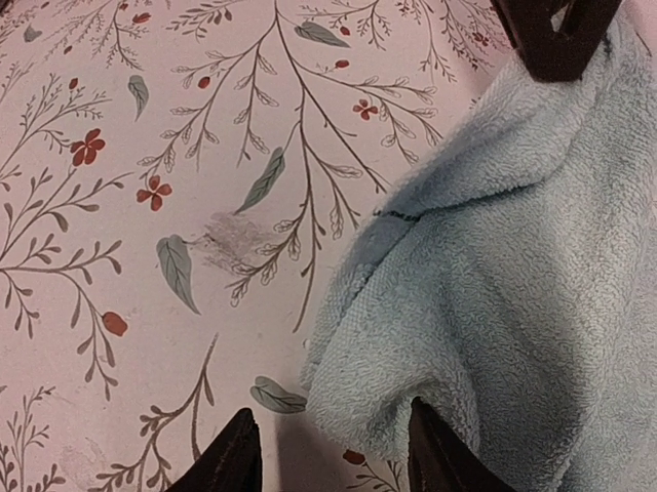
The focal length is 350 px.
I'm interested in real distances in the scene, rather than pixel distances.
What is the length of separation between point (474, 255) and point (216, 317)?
92 mm

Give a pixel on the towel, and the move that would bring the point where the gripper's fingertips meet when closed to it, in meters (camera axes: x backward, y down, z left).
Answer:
(513,267), offset (-0.008, -0.045, -0.057)

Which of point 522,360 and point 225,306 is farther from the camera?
point 225,306

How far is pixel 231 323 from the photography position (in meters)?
0.119

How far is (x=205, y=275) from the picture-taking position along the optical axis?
0.123m

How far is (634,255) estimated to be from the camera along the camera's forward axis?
0.260ft

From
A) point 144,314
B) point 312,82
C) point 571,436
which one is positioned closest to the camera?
point 571,436

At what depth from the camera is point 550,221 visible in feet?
0.315

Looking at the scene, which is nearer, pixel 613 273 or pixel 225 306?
pixel 613 273

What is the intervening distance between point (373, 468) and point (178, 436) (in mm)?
71

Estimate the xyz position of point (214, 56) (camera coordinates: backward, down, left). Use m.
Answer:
(-0.157, -0.097, 0.060)

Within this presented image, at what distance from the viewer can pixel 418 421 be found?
0.263ft

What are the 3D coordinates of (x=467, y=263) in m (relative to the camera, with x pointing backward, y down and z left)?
(-0.110, 0.007, -0.046)

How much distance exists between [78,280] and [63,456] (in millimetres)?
71

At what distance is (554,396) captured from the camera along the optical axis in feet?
0.276

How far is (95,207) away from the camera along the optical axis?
123 mm

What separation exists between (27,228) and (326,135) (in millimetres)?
143

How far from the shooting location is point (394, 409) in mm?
94
